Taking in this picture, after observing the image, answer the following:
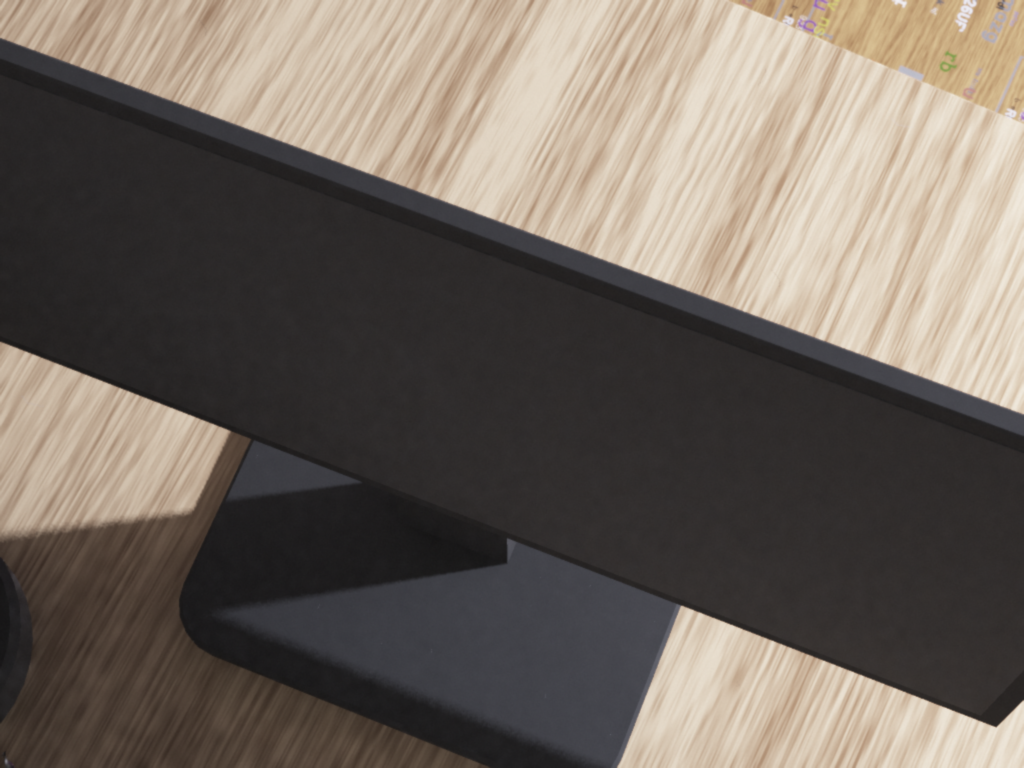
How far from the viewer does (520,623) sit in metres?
1.040

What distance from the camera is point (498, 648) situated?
1.036 metres

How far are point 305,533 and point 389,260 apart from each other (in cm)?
35.4

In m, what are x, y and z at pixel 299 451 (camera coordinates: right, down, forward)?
(-0.093, 0.029, 0.975)

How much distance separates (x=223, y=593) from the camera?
3.430 feet

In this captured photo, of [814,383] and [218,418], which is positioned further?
[218,418]

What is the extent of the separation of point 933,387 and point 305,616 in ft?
1.480

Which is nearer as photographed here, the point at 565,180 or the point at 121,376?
the point at 121,376

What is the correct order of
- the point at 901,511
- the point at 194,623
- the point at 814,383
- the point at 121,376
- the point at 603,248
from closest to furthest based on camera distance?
the point at 814,383 < the point at 901,511 < the point at 121,376 < the point at 194,623 < the point at 603,248

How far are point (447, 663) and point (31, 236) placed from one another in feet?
0.995

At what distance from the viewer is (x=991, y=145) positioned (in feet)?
3.727

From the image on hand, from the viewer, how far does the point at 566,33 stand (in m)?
1.159

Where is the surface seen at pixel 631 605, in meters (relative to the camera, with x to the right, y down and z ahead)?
(0.056, 0.103, 1.043)

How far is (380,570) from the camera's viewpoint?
104.9 cm

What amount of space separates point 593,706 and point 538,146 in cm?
29.1

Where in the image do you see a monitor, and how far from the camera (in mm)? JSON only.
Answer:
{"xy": [494, 439], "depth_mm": 852}

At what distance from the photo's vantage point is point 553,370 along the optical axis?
0.758 m

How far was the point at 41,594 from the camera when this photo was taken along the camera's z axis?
41.56 inches
